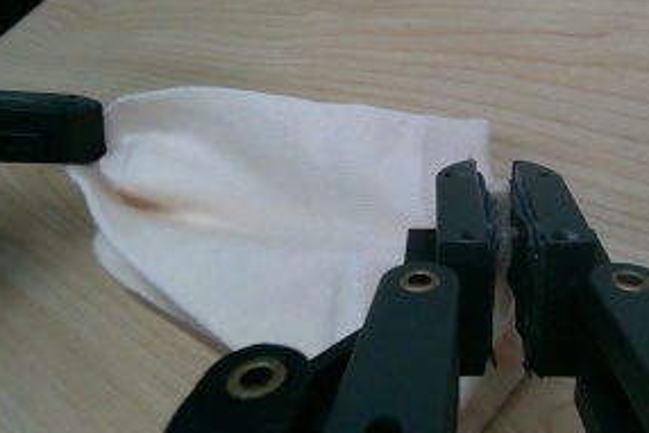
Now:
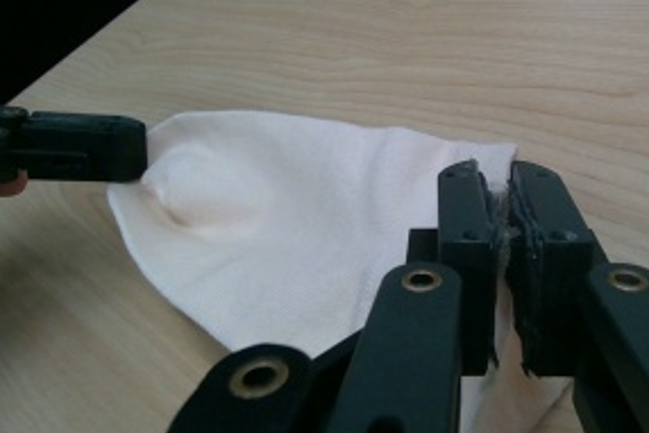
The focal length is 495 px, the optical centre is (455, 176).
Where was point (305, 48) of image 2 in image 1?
[263, 5]
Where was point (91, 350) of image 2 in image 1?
[44, 327]
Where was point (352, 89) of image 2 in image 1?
[313, 45]
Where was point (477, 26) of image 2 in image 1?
out of view
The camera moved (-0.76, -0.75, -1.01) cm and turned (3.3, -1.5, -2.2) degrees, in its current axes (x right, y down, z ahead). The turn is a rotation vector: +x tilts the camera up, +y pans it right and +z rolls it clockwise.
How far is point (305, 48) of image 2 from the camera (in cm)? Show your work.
Same point in image 1: (263, 5)
Lens distortion: small
With the camera's turn undone = (263, 5) rotated by (-3.3, 1.5, 2.2) degrees = (287, 31)
Shift in x = 287 - 305 = -18 px
Pixels from centre = 287 - 455 = -168 px
Depth = (focal length * move right - pixels from centre * move ahead) / shift = (495 * (-0.76) - (-168) * (-1.01)) / (-18) = (-376.2 - 169.68) / (-18) = -545.88 / (-18) = 30.3 cm
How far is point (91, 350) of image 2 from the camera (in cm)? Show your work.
Same point in image 1: (44, 327)
Lens distortion: small
With the camera's turn undone = (44, 327) rotated by (-3.3, 1.5, 2.2) degrees = (52, 339)
Shift in x = 52 - 91 = -39 px
Pixels from centre = 52 - 455 = -403 px
Depth = (focal length * move right - pixels from centre * move ahead) / shift = (495 * (-0.76) - (-403) * (-1.01)) / (-39) = (-376.2 - 407.03) / (-39) = -783.23 / (-39) = 20.1 cm
